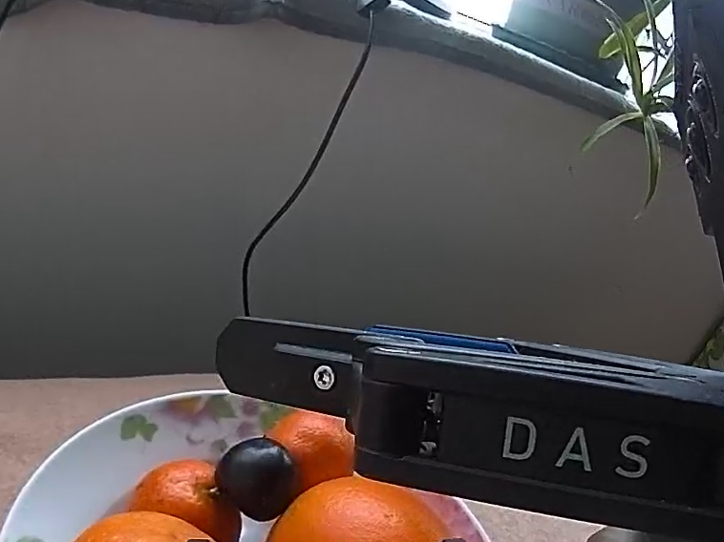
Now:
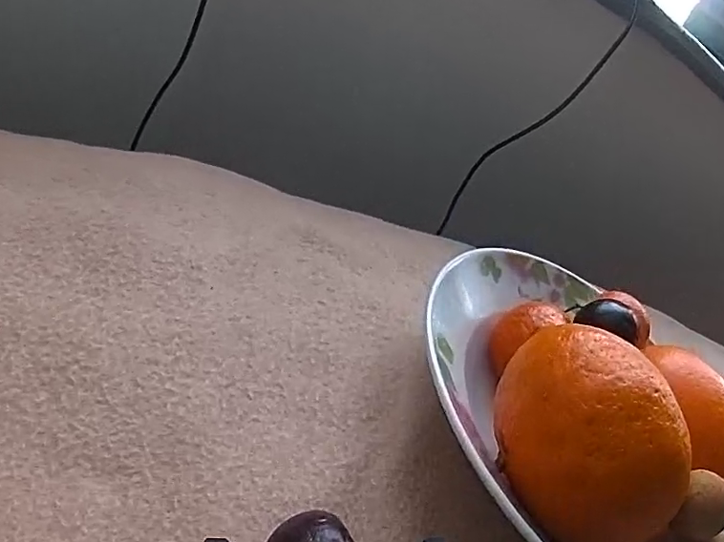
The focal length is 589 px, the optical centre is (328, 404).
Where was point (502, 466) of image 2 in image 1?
out of view
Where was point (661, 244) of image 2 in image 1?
[524, 276]
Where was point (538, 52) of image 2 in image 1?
[281, 120]
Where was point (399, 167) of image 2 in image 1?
[173, 285]
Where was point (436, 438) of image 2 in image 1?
out of view
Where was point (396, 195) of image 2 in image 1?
[182, 313]
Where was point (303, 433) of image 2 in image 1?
out of view
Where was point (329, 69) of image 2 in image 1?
[61, 212]
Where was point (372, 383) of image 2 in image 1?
out of view
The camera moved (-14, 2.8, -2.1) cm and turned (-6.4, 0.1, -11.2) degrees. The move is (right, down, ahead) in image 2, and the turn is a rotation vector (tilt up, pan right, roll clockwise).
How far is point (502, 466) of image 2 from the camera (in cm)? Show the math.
In image 1: out of view, so can't triangulate
Depth by eye ≈ 17.6 cm
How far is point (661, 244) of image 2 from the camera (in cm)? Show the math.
In image 1: (524, 276)
Lens distortion: too large to triangulate
Depth by eye ≈ 52.9 cm
